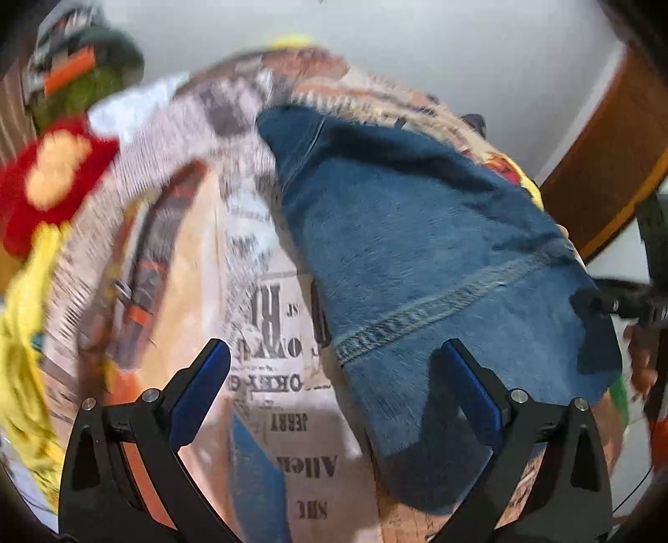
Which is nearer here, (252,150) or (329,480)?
(329,480)

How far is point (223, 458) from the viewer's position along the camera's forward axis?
140mm

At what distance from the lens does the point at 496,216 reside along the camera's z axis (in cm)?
15.9

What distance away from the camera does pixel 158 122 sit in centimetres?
31.4

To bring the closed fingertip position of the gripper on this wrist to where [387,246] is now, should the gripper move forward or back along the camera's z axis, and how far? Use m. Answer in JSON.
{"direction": "forward", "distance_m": 0.022}

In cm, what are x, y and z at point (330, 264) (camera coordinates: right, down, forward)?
(-0.3, -0.3, 16.2)

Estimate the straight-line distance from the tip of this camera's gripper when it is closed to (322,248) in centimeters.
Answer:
6.2

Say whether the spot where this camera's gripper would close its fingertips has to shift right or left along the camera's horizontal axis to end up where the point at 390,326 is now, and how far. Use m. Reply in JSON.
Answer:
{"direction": "right", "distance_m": 0.030}

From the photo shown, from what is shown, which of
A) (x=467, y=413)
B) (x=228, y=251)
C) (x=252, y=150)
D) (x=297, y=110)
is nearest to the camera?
(x=467, y=413)

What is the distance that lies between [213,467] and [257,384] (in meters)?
0.082

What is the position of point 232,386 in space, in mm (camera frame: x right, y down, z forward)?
(-83, 96, 180)

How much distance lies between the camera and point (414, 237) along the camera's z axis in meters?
0.153

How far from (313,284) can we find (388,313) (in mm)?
96

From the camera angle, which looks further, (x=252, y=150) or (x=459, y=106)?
(x=459, y=106)

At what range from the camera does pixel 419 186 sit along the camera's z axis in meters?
0.168

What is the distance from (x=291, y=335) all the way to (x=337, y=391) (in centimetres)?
5.8

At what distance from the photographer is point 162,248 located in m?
0.219

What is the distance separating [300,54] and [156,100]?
40.4cm

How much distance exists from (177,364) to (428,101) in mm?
755

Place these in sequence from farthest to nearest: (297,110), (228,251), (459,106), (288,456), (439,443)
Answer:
1. (459,106)
2. (228,251)
3. (297,110)
4. (288,456)
5. (439,443)

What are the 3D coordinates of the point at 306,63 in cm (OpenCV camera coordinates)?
(-6.2, -46.2, 43.7)

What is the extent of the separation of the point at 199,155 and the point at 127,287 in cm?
18.5

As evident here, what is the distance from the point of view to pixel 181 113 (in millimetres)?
330

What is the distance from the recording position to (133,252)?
0.632 feet

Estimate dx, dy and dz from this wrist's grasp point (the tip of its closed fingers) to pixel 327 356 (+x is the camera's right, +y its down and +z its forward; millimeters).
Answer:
(-5, 33, 58)

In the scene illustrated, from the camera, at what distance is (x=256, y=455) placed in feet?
0.452

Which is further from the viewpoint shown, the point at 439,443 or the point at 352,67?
the point at 352,67
